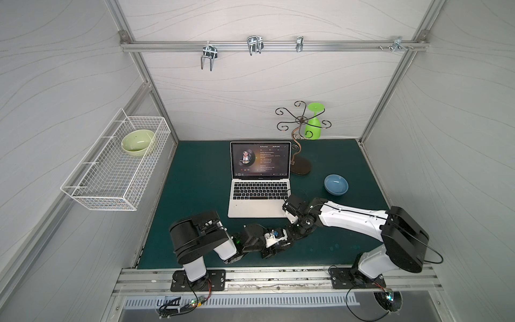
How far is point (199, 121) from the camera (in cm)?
116.3
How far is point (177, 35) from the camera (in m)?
0.812
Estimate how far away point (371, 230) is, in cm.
47.8
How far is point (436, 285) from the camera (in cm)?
75.5
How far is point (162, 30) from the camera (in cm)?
80.4
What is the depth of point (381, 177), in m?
1.119
